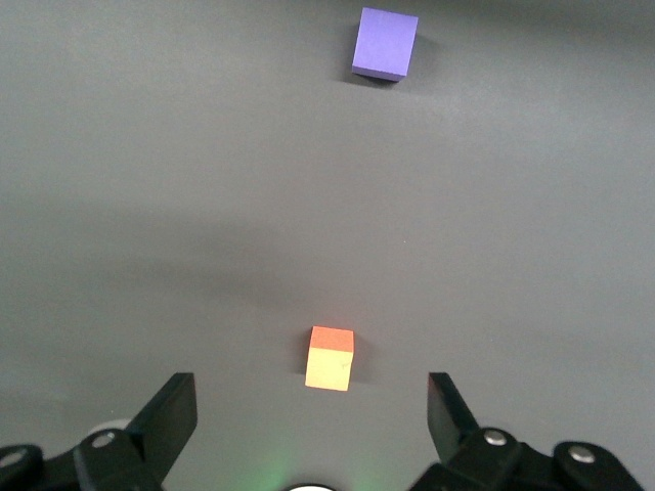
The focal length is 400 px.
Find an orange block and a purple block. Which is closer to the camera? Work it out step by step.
Orange block: at (330, 358), depth ≈ 53.8 cm
Purple block: at (386, 43), depth ≈ 42.9 cm
Compare the depths: 42.9 < 53.8
Answer: purple block
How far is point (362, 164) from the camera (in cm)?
52.1
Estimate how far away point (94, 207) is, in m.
0.553
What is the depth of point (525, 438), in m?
0.628
